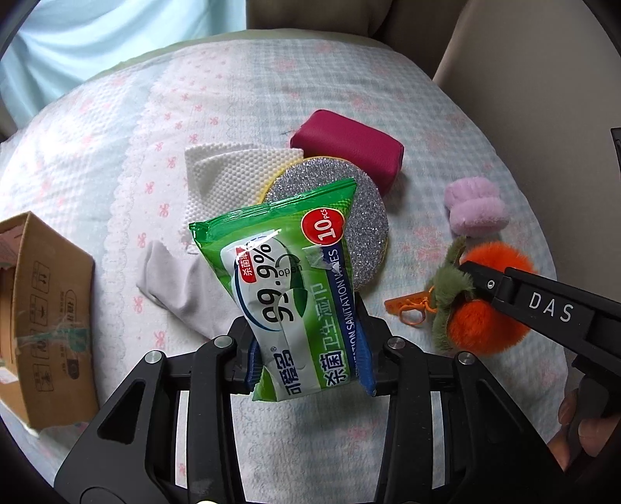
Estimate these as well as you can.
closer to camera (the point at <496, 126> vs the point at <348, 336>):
point at <348, 336>
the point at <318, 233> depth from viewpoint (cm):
9.0
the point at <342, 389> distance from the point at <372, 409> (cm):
3.2
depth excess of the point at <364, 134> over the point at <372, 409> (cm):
4.9
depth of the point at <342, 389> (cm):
16.0
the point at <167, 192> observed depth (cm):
20.7
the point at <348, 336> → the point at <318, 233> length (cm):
4.3
